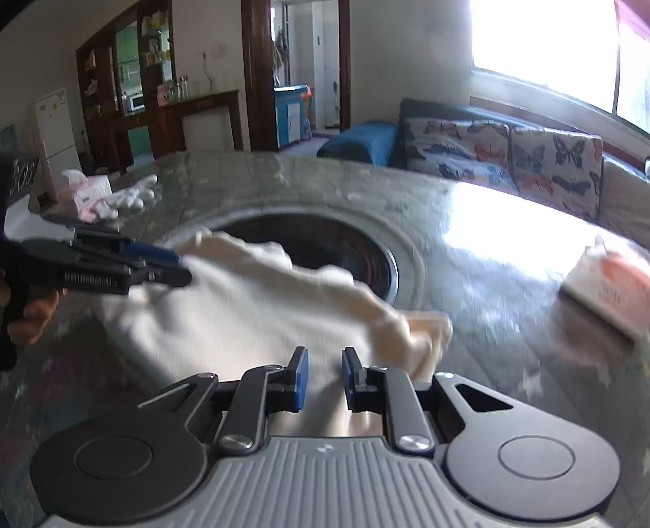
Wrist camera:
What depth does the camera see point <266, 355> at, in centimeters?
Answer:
Roughly 18.6 cm.
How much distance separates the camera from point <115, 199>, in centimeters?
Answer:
Roughly 41.5 cm.
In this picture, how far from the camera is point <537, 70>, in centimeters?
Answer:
Roughly 153.5 cm.
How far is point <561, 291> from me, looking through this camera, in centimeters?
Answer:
Roughly 24.9 cm.
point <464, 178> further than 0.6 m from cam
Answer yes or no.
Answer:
Yes.
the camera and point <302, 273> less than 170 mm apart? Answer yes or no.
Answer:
No.
